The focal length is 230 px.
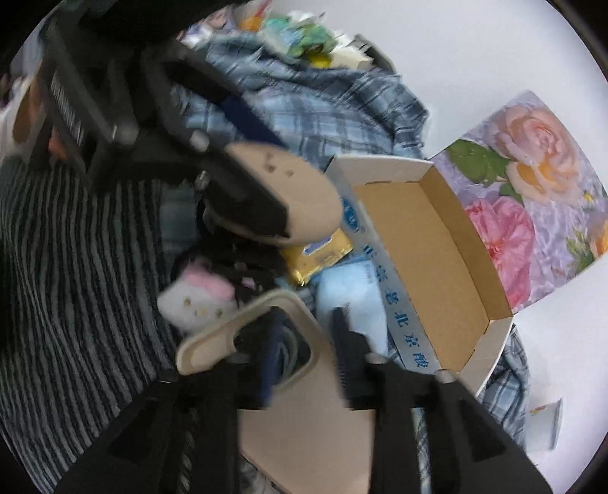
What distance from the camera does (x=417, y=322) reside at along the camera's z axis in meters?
0.141

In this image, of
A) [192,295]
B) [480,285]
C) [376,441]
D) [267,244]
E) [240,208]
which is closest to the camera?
[376,441]

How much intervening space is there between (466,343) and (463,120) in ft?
1.404

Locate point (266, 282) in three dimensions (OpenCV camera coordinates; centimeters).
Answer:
(-2.1, 1.6, 13.4)

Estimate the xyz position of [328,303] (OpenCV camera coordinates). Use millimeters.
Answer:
(14, 28, 133)

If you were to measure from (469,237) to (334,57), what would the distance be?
418mm

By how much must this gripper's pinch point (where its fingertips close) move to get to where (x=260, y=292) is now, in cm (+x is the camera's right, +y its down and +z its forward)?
(-2.5, -1.5, 0.0)

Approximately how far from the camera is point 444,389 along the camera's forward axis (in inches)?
2.33

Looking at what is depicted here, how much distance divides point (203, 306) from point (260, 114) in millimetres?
232

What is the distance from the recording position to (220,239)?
0.425ft

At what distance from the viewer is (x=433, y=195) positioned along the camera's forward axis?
279 mm

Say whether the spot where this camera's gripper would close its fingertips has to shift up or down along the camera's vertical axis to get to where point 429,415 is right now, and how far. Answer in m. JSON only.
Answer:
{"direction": "down", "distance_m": 0.020}

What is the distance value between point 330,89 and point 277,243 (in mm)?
351

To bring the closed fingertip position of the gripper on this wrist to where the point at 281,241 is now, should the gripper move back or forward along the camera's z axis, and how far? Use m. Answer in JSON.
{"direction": "back", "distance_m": 0.024}

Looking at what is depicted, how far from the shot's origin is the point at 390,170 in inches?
9.38

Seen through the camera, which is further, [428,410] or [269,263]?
[269,263]

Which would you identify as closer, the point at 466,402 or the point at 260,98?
the point at 466,402

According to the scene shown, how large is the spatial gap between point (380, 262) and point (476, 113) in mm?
436

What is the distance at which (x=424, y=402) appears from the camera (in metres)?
0.064

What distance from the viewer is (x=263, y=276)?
0.134m

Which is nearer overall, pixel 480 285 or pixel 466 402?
pixel 466 402

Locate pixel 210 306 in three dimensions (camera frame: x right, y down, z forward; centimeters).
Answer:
(-4.6, 2.6, 10.9)

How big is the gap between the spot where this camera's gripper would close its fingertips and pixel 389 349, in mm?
86

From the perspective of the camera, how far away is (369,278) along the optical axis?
0.140 m

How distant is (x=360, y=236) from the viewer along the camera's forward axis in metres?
0.175

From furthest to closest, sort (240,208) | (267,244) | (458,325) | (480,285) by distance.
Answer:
1. (480,285)
2. (458,325)
3. (267,244)
4. (240,208)

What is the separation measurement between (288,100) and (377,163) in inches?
6.19
